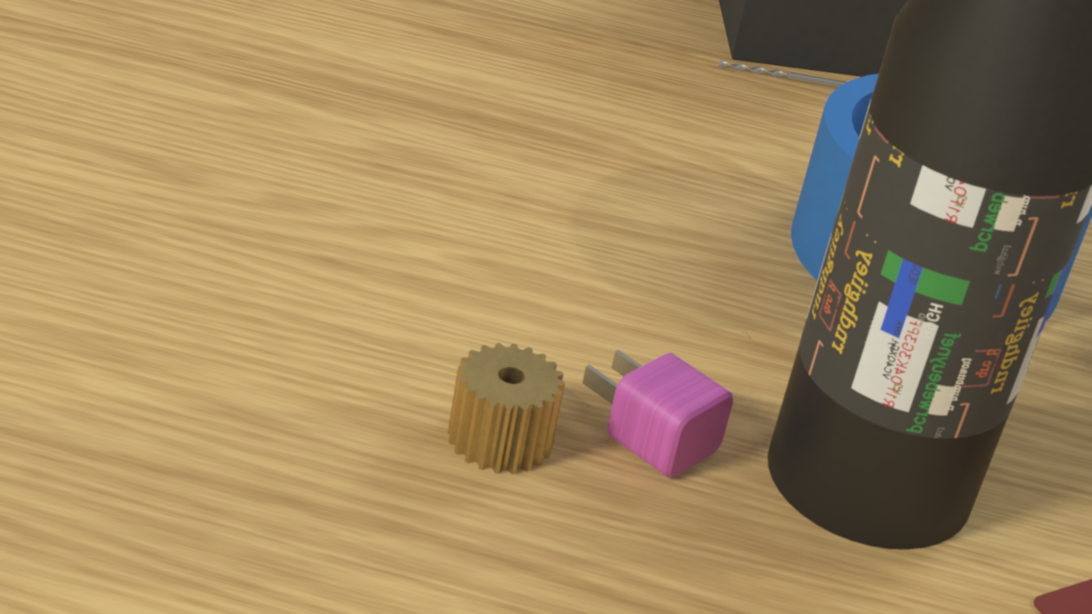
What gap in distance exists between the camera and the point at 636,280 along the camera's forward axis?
0.570 metres

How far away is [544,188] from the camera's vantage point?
0.609 metres

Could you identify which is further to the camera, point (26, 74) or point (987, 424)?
point (26, 74)

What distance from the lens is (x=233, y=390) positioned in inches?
19.37

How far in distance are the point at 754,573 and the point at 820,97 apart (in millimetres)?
290

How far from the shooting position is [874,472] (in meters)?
0.466

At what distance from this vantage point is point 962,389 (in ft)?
1.471

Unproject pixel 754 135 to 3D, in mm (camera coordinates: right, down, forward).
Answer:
(80, -65, 665)

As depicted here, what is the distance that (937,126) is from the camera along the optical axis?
413 mm

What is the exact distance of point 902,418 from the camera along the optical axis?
1.491 feet

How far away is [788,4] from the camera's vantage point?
702 mm

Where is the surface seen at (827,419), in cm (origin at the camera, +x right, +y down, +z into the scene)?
(7.6, 3.0, 46.8)

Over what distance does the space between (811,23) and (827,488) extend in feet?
0.936

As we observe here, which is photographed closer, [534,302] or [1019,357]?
[1019,357]

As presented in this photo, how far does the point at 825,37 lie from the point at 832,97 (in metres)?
0.124

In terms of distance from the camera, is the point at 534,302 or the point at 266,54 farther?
the point at 266,54

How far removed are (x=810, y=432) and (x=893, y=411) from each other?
0.094 ft
